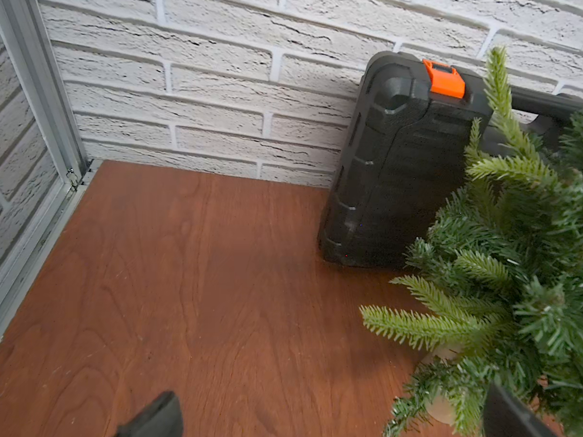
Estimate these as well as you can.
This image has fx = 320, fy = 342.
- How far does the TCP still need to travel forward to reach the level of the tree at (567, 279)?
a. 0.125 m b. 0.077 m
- a.
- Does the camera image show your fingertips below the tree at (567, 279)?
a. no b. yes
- b.
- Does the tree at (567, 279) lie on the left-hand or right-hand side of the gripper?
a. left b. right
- b.
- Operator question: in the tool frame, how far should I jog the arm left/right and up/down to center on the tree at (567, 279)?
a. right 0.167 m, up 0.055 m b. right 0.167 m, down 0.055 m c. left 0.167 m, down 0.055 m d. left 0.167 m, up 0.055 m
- b.
